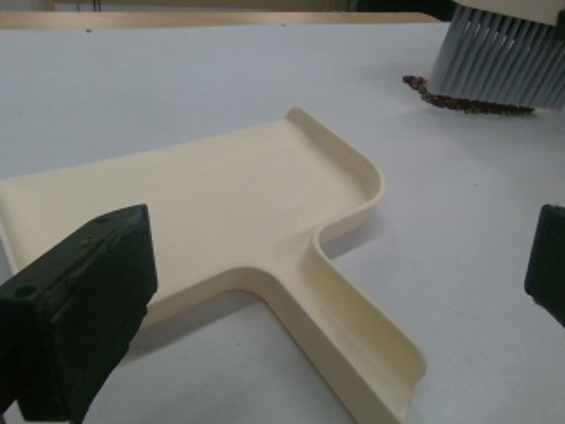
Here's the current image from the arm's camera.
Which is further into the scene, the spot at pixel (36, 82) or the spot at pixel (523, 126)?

It's the spot at pixel (523, 126).

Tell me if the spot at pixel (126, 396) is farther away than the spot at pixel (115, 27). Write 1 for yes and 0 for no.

0

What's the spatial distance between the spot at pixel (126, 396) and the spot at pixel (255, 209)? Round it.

10 cm or so.

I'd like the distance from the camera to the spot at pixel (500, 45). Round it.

Maybe 29 cm.

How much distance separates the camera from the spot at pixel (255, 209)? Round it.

The camera is 20 cm from the spot at pixel (255, 209).

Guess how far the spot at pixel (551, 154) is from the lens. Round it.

About 31 cm.

